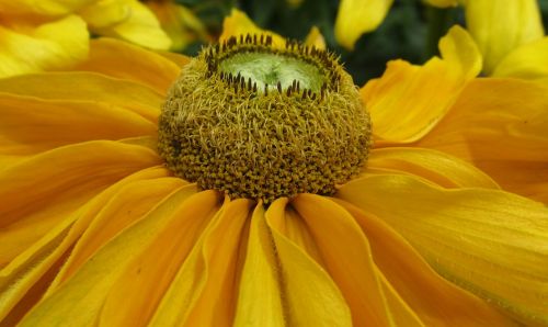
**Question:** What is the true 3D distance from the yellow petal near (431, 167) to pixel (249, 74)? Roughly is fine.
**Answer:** approx. 24 mm

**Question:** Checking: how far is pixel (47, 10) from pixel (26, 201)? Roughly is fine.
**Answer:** approx. 28 mm

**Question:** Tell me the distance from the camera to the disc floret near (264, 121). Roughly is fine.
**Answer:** approx. 151 mm

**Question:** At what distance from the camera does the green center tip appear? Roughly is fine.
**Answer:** approx. 157 mm

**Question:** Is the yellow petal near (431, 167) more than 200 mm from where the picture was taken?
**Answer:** no

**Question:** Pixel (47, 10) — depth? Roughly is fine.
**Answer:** approx. 171 mm

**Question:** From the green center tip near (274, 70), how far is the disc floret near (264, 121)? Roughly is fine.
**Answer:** approx. 9 mm

